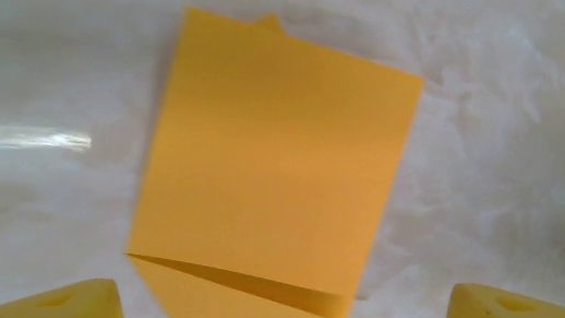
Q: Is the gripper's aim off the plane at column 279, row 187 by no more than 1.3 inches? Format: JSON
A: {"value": true}
